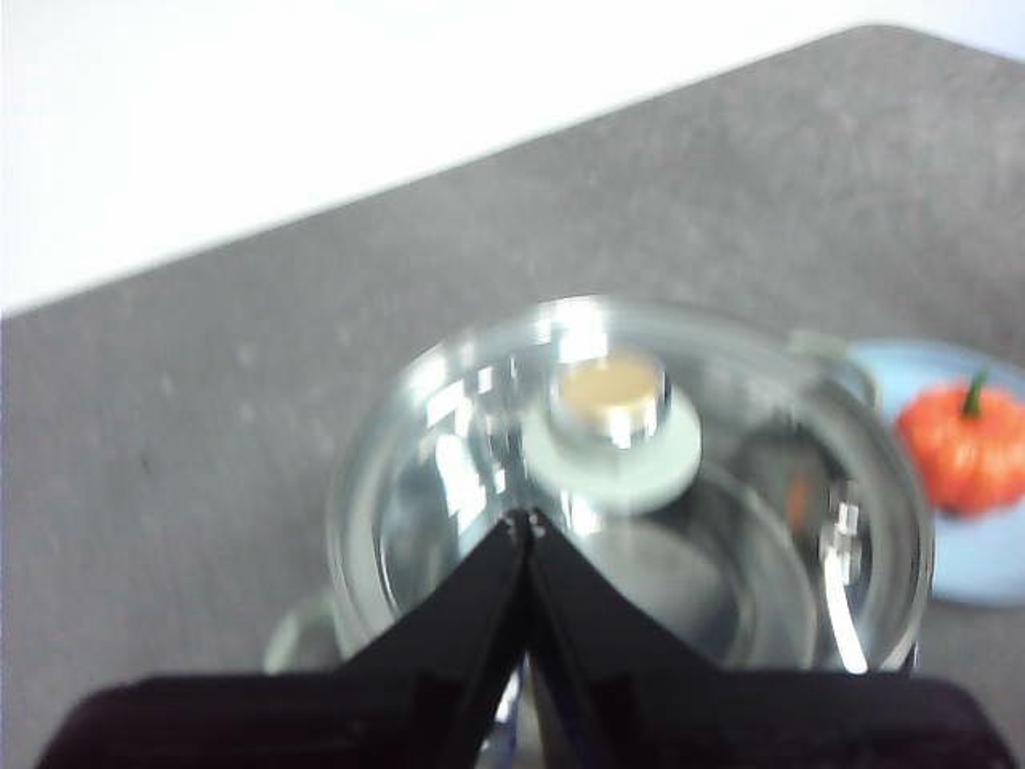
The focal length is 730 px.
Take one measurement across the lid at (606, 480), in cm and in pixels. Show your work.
Actual span ≈ 24.5 cm
Edges: (343, 471), (919, 491)
Span in the image = sqrt((919 - 343)^2 + (491 - 471)^2) = 576 px
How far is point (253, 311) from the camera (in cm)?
66.0
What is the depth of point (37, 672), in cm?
42.0
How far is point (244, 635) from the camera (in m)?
0.425
